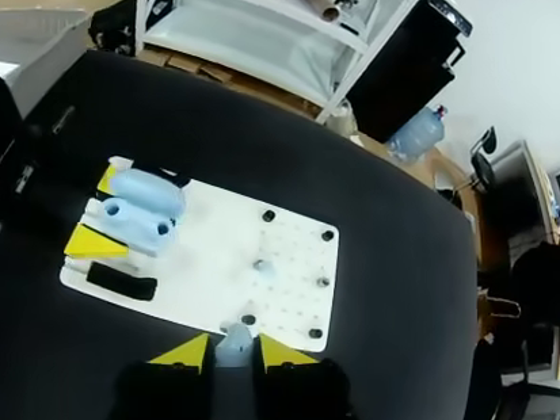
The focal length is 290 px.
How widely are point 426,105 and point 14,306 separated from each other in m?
1.947

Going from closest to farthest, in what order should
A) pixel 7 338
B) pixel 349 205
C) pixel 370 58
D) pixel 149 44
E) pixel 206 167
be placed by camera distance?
pixel 7 338 → pixel 206 167 → pixel 349 205 → pixel 370 58 → pixel 149 44

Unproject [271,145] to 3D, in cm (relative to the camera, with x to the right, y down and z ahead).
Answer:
(-1.0, -9.0, 39.3)

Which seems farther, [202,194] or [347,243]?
[347,243]

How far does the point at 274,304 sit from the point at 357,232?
0.164m

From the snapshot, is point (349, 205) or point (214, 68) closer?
point (349, 205)

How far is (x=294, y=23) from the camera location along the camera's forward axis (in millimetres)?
1562

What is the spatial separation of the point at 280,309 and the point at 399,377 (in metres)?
0.212

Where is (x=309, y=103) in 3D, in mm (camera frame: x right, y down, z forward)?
(192, -645, 1655)

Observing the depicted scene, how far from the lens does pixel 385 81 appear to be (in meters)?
1.435

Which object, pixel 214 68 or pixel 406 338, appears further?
pixel 214 68

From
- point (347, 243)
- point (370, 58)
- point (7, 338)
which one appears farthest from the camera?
point (370, 58)

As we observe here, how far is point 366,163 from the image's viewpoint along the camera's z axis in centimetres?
46.3

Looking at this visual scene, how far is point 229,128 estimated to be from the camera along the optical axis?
378 mm

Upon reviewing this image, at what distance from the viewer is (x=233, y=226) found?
0.314 meters

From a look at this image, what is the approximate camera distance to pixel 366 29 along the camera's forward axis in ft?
4.136

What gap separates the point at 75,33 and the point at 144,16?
1.248 m

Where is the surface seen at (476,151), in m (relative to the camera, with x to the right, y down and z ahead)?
(1.306, -0.412, 1.541)

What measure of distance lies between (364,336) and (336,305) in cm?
5.9

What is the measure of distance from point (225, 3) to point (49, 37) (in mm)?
1576

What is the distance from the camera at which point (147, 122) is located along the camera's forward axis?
1.085 feet

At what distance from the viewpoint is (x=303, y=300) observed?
31.1 cm

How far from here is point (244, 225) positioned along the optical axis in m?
0.320
